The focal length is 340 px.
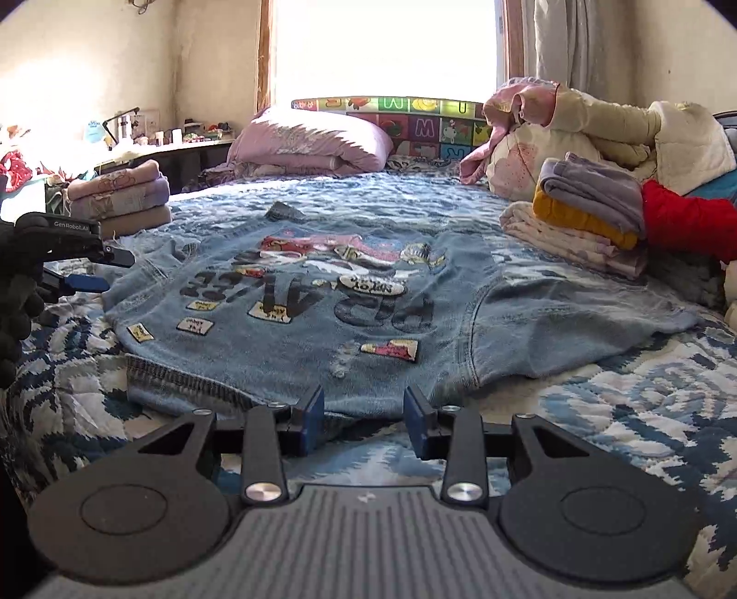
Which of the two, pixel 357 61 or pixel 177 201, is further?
pixel 357 61

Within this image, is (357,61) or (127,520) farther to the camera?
(357,61)

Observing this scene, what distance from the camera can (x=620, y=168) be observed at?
2.083 ft

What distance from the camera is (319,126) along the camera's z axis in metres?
1.233

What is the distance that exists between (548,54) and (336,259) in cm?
175.0

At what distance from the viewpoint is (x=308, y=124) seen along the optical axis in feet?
4.032

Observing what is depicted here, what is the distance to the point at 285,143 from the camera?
1.231 meters

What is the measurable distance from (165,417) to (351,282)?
0.172 meters

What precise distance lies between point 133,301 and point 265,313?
0.445 feet

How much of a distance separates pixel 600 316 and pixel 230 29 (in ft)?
8.039

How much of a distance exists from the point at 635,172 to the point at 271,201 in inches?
37.04

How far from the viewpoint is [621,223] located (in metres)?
0.358

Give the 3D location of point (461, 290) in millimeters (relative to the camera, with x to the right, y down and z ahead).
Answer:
(83, -17, 285)

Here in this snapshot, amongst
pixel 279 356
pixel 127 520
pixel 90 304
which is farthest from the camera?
pixel 90 304

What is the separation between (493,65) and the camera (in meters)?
1.452

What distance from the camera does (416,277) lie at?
1.031ft

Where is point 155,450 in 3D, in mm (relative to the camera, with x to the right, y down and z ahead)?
(-49, 33, 66)

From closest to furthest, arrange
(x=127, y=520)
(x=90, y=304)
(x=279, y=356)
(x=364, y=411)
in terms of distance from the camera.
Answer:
(x=127, y=520)
(x=364, y=411)
(x=279, y=356)
(x=90, y=304)

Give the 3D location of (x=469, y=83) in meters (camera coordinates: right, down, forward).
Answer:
(0.584, -1.259, 1.525)

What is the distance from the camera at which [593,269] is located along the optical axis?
40.1 cm

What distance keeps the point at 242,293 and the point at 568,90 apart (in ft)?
2.968

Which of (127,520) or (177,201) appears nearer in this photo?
(127,520)

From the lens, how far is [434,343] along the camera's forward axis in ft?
0.734
